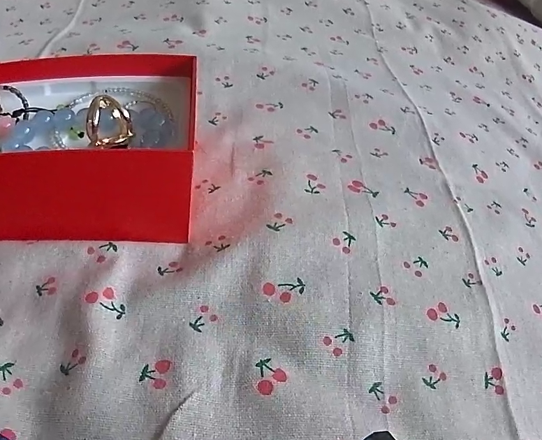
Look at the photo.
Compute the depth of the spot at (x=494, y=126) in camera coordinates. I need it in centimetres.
33.8 centimetres
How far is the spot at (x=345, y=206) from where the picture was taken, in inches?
9.2 inches
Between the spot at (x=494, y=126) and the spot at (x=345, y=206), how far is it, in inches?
8.1 inches
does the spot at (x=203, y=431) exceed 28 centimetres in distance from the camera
no
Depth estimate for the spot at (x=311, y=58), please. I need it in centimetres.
36.2 centimetres
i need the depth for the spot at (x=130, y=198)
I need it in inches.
7.3 inches
